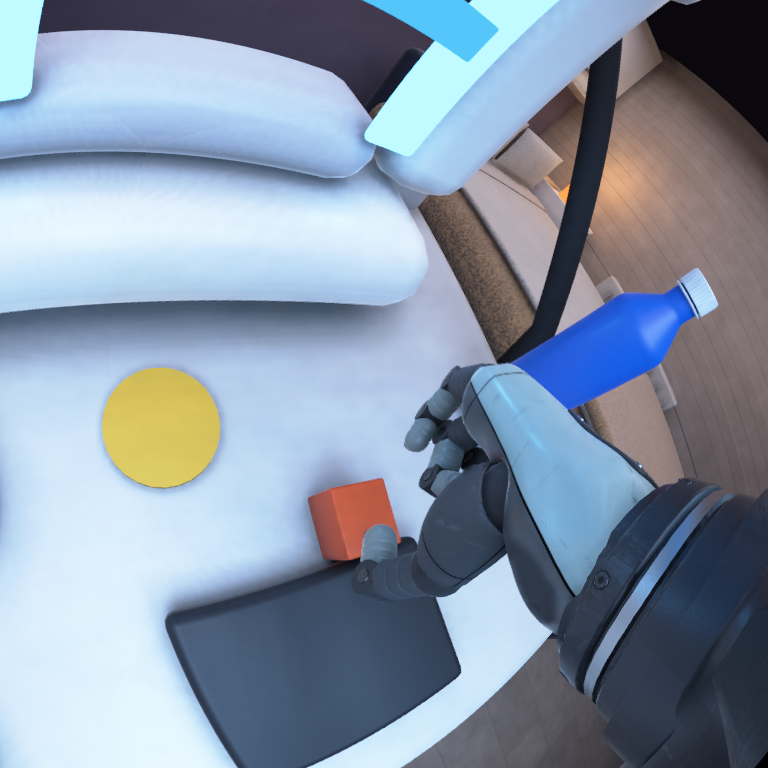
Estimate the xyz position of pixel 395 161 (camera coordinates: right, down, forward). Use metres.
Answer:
(0.009, -0.183, 0.248)

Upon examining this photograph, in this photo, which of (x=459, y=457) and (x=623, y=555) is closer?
(x=623, y=555)

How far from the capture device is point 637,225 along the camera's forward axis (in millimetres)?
2074

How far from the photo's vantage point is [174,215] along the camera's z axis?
0.491ft

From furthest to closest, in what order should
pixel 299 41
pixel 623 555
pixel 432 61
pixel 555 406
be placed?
pixel 299 41 > pixel 432 61 > pixel 555 406 > pixel 623 555

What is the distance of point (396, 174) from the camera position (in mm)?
259

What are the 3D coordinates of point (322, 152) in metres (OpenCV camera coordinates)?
(-0.039, -0.147, 0.187)

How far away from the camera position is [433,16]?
10.3cm

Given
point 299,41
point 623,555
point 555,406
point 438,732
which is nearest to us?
point 623,555

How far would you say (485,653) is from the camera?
0.787ft

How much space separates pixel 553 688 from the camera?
1317 mm

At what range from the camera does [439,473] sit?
0.526ft

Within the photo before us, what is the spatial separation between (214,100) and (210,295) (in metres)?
0.120

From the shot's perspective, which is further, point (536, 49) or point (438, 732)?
point (438, 732)

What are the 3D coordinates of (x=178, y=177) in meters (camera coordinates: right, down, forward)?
(-0.120, -0.121, 0.155)

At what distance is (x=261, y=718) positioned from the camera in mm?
124

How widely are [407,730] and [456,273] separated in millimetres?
1426

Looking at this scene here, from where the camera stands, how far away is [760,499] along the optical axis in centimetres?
3.3

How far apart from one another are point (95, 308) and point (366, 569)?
248mm

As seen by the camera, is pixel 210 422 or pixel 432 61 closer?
pixel 432 61

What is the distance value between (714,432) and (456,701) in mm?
2846

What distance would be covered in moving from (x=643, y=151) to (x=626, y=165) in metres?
0.215

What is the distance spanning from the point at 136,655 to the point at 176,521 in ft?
0.299
